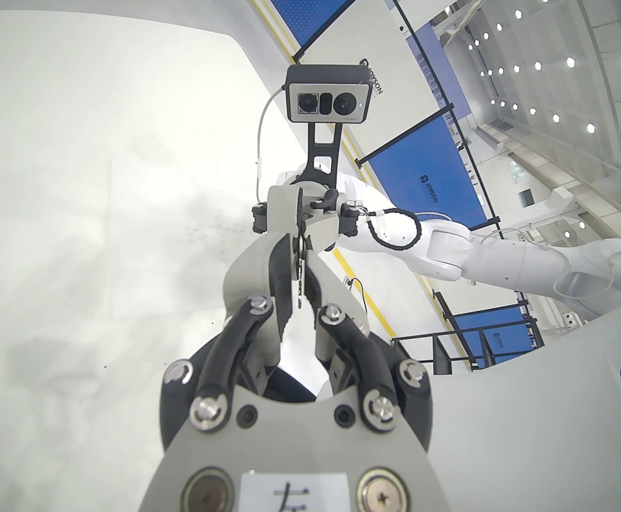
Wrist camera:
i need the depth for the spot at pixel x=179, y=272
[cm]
30.5
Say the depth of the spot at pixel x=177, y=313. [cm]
29.0
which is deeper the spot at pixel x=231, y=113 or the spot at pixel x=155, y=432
spot at pixel x=231, y=113
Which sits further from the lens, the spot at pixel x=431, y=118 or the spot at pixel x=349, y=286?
spot at pixel x=431, y=118
